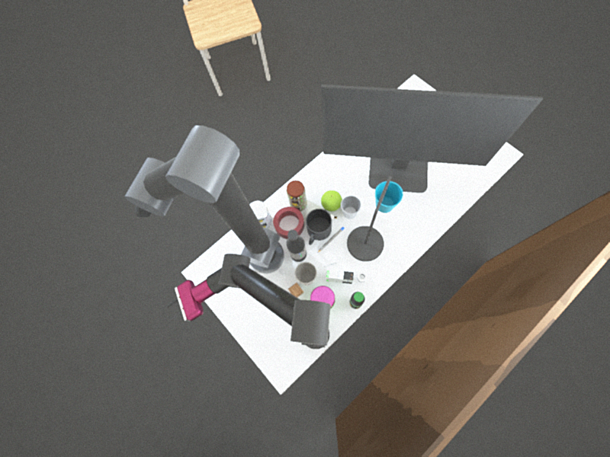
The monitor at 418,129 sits one hundred ten centimetres from the camera.
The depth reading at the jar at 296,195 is one hundred twenty-one centimetres.
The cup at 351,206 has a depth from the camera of one hundred thirty-three centimetres.
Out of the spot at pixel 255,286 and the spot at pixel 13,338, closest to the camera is the spot at pixel 255,286.
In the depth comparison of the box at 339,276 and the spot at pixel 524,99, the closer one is the spot at pixel 524,99.
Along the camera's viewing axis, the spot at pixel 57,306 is two hundred twenty-two centimetres out.
